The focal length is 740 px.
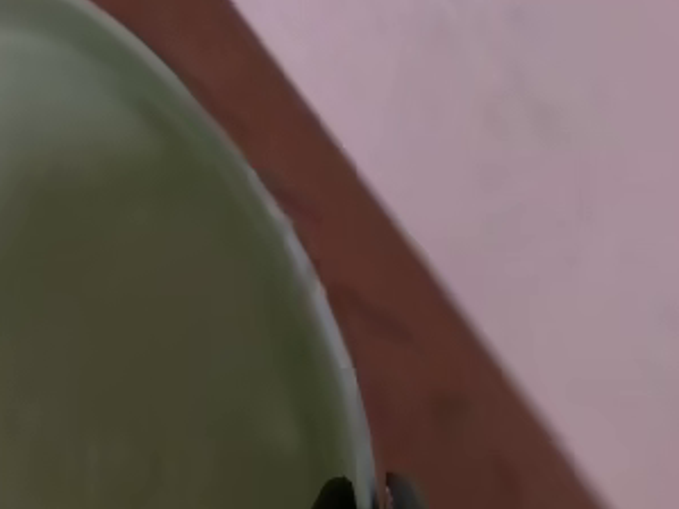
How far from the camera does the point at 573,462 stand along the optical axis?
676mm

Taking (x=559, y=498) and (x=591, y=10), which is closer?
(x=591, y=10)

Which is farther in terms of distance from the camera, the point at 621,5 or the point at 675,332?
the point at 675,332

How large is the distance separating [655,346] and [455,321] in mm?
152

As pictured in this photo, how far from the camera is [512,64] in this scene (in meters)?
0.439

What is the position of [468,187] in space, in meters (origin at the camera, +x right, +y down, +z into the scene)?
(0.091, -0.047, 0.516)

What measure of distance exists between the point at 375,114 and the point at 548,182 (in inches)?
4.91

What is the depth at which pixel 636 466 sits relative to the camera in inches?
25.77

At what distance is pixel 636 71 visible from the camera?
41.2 cm

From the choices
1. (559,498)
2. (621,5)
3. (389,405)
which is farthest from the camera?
(559,498)

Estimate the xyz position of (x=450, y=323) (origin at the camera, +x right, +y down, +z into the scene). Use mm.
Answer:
(89, 56, 590)

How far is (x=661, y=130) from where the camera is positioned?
16.93 inches

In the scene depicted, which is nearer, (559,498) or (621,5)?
(621,5)

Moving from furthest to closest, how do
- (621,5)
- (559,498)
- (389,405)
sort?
(559,498) > (389,405) > (621,5)

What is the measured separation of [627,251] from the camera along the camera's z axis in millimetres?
499

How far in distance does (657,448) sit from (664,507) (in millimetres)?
96

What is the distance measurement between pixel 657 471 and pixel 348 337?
13.52 inches

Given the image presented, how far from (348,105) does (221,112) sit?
9.2 cm

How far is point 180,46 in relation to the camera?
455 millimetres

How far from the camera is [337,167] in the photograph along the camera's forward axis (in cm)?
53.6

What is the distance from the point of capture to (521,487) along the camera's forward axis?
1.986ft

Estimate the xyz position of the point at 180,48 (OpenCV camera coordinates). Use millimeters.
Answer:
(-97, -126, 454)

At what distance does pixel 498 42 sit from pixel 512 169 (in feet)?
0.302
